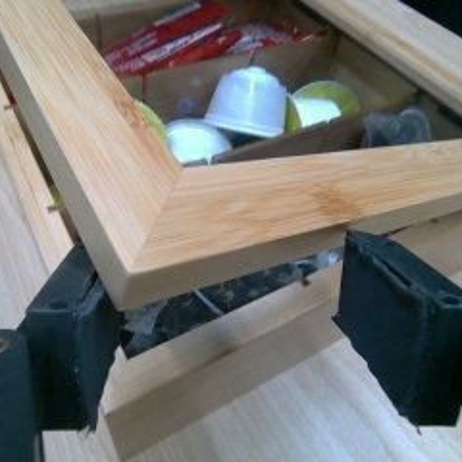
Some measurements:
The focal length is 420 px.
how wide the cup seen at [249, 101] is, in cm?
The estimated width of the cup seen at [249, 101] is 3.9 cm.
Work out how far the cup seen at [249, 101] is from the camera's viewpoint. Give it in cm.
The cup seen at [249, 101] lies at roughly 22.2 cm from the camera.
